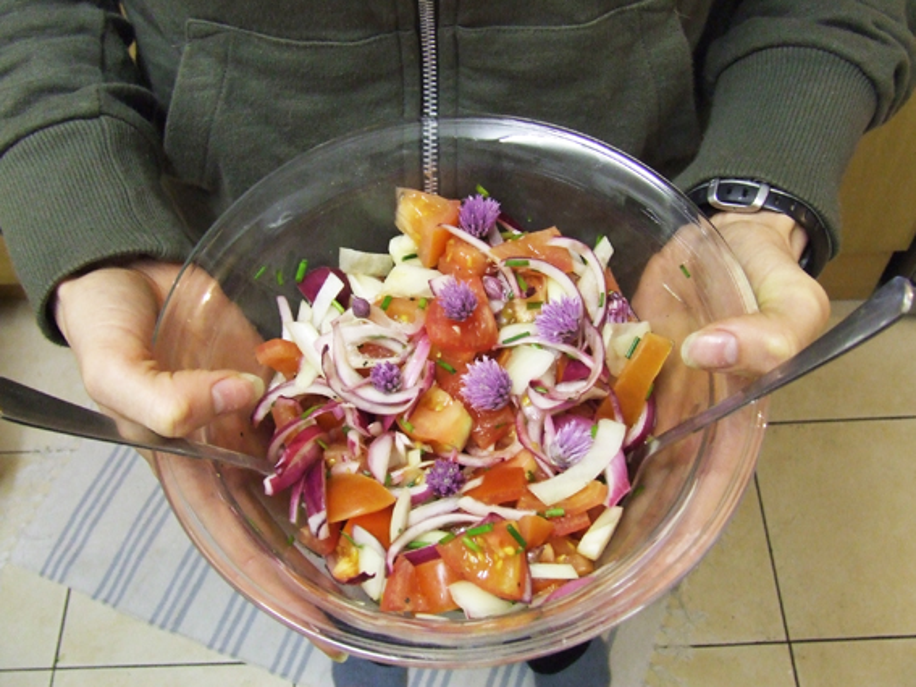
**What's your best estimate of how long the white onion piece seen at 584,466 is (centimetres)? Answer in JSON.**
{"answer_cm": 4.9}

**If you measured the wristwatch seen at 773,202 with a tape, what would you get along its longest side (centimetres)? Answer in JSON.**
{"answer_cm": 6.8}

**How wide is the tomato salad seen at 458,409, so I know how far to open the claw (centimetres)? Answer in JSON.**
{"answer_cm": 18.1}

**How wide does the chopped tomato seen at 490,561 measure (centimetres)? Answer in JSON.**
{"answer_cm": 4.1}

**the depth at the chopped tomato seen at 490,561 (centimetres)? Answer in JSON.**
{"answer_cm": 41.8}

